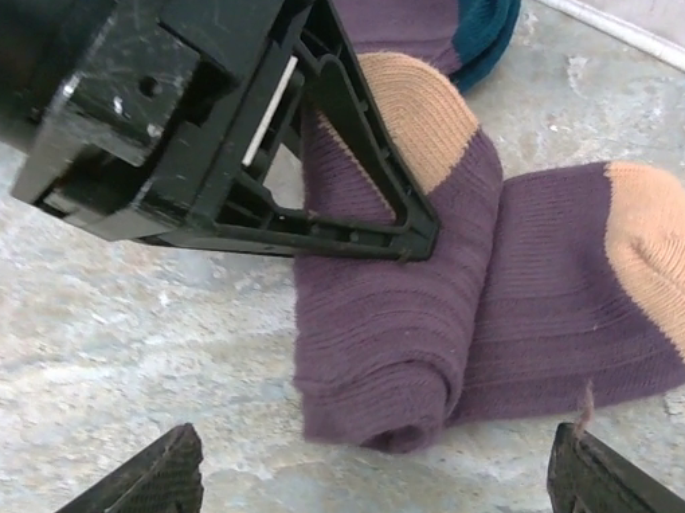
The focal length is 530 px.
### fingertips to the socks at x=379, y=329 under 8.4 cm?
Yes.

